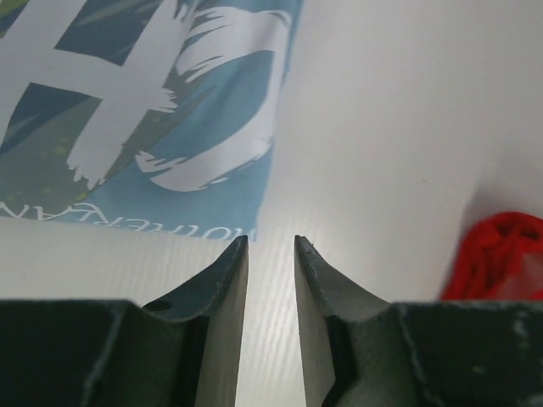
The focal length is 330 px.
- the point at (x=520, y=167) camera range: 263mm
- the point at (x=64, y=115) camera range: 152mm
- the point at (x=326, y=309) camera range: 71mm
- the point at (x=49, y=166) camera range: 155mm
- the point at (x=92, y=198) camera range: 166mm
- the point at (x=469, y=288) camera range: 256mm
